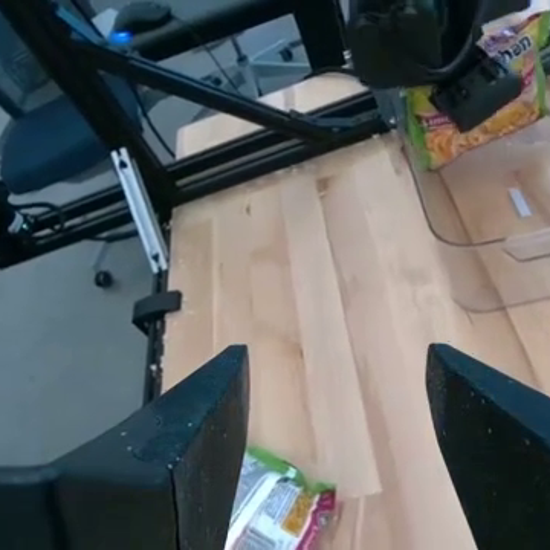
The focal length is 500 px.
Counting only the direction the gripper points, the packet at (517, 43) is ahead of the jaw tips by 35 centimeters.
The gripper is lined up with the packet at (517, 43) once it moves 17 centimeters to the right and 10 centimeters up.
